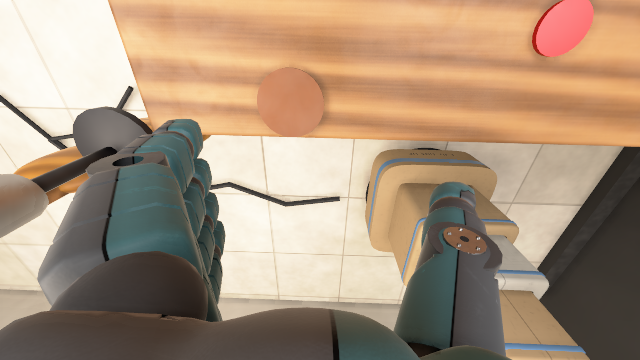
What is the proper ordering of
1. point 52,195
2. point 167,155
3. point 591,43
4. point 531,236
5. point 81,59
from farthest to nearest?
point 531,236 > point 81,59 > point 52,195 > point 591,43 > point 167,155

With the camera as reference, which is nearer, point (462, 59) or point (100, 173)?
point (100, 173)

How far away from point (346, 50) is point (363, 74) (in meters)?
0.035

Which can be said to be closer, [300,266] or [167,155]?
[167,155]

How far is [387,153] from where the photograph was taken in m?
1.071

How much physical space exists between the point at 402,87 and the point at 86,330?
0.330 m

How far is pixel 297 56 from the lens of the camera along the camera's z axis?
0.281 meters

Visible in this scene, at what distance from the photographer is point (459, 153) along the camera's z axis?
3.495ft

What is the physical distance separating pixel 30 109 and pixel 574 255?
2990mm

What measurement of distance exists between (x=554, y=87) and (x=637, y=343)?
5.570ft

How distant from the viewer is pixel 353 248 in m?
1.453

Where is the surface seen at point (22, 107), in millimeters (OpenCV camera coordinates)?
(-1395, -340, 1067)

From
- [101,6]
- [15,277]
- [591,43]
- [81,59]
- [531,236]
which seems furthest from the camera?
[15,277]

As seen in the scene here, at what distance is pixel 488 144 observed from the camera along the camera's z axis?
3.587 feet

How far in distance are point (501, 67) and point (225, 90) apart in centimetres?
35.1

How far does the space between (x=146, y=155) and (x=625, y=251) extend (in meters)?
1.935

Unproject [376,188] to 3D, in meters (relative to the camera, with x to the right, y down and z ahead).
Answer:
(0.256, 0.039, 1.031)

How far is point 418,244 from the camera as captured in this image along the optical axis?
2.585ft

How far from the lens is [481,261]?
0.320 ft

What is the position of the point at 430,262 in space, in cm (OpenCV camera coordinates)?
(4.9, 3.6, 10.0)

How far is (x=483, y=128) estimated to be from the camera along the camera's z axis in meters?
0.318

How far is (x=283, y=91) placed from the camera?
296 millimetres

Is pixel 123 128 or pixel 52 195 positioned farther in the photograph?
pixel 52 195
